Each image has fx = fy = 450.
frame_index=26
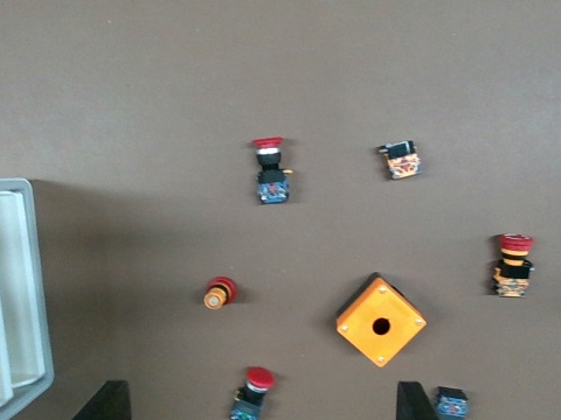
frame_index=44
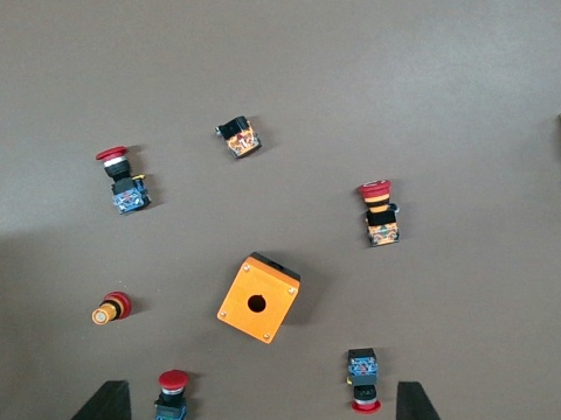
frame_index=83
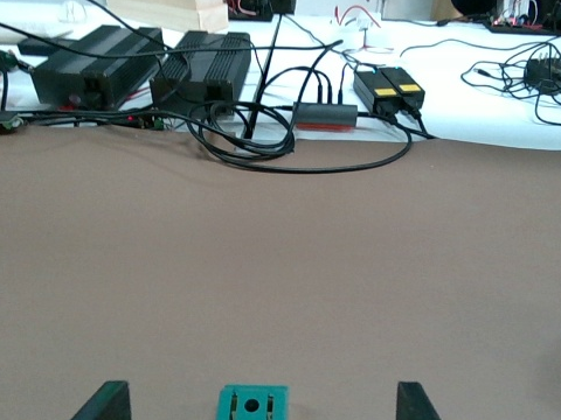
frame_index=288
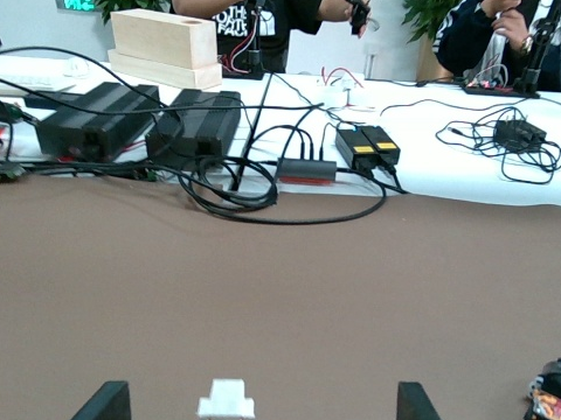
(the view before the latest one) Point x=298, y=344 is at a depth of 35.3 cm.
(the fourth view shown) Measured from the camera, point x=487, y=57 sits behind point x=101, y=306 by 93.8 cm.
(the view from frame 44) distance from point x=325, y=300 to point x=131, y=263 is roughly 26.0 cm
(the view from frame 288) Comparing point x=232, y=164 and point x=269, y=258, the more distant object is point x=232, y=164.
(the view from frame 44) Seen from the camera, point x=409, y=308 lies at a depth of 56.8 cm.
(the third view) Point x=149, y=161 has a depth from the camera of 57.8 cm.
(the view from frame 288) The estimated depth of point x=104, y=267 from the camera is 51.1 cm.
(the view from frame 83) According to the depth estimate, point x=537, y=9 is 120.0 cm from the camera.
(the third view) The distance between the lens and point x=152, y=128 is 64.8 cm.
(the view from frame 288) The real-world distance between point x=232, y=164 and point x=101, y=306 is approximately 32.6 cm.
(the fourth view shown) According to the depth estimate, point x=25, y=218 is 59.3 cm from the camera.
